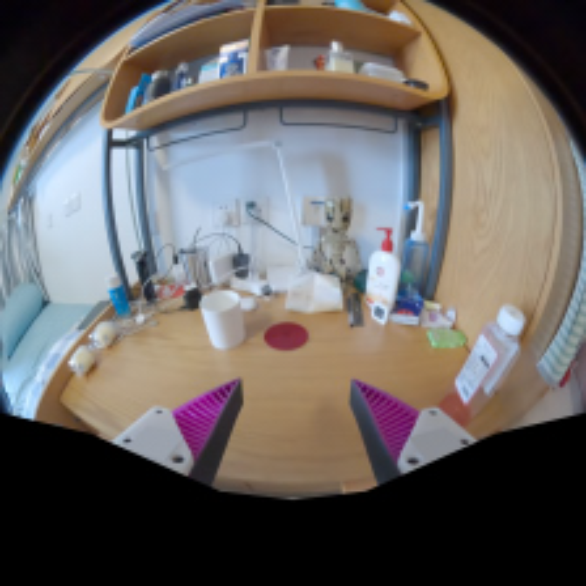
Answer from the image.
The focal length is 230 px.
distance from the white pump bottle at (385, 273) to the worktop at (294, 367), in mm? Around 271 mm, point to point.
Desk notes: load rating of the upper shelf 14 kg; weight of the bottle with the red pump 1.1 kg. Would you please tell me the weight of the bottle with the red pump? The bottle with the red pump weighs 1.1 kg.
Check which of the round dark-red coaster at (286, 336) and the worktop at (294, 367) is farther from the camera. The round dark-red coaster is further.
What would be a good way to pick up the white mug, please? Gently, by its handle or sides
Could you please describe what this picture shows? A gripper with two purple-ridged jaws faces a cluttered wooden desk holding a mug, a round red mat, bottles and cables, with a wooden shelf above.
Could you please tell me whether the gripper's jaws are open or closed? The gripper's jaws are open.
